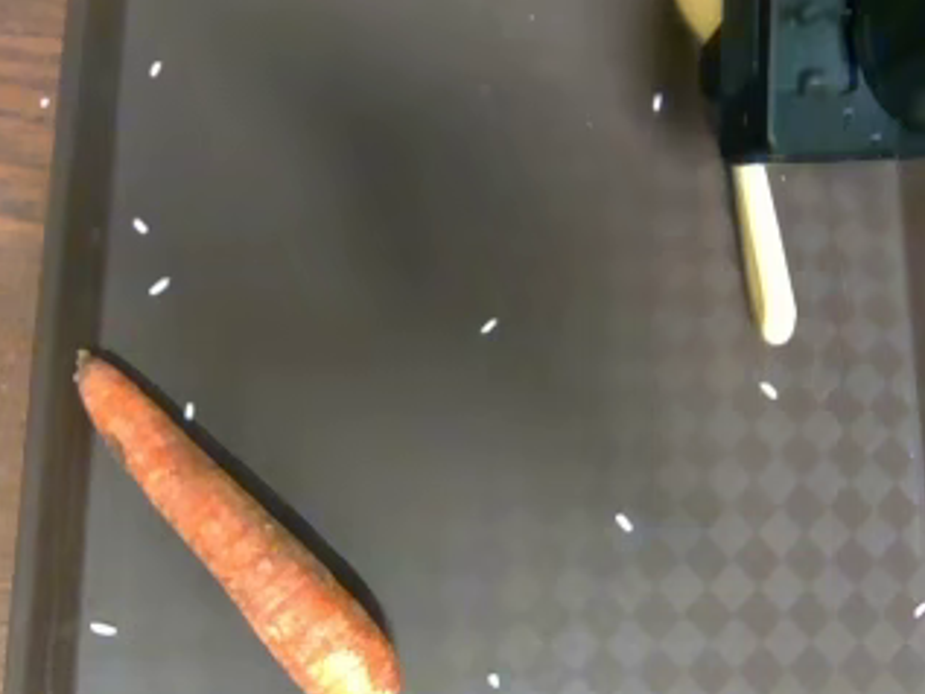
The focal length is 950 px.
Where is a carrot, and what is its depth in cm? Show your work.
Location: (319, 631)
Edges: (199, 559), (262, 506)
Span in the image = √((262 − 199)² + (559 − 506)²) = 82 px
Real span ≈ 2.2 cm
Distance = focal length × real span / span in the image = 950 × 2.2 / 82 = 25.5 cm
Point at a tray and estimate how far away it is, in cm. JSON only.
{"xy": [383, 123], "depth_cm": 30.9}
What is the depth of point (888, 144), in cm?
23.8
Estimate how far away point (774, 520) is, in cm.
31.1
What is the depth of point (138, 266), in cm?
28.5
